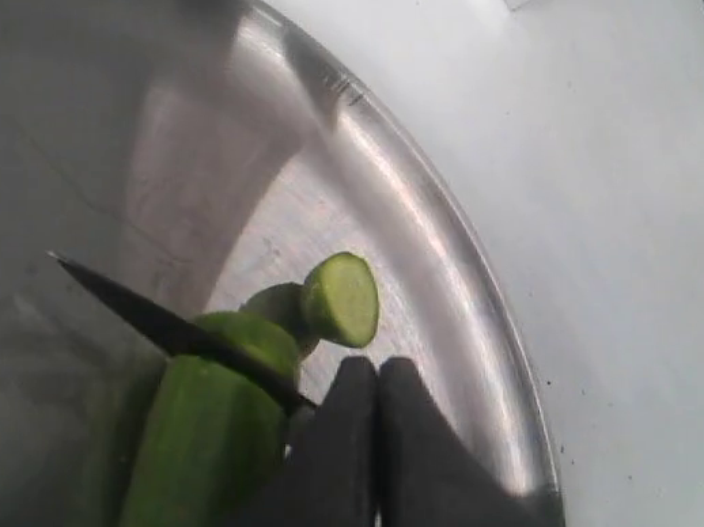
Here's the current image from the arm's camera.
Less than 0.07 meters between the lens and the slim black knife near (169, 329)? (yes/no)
No.
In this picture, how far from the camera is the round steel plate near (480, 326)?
0.212 meters.
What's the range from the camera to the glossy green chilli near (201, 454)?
0.123 meters.
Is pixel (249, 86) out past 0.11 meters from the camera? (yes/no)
Yes.
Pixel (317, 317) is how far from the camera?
0.158 meters.
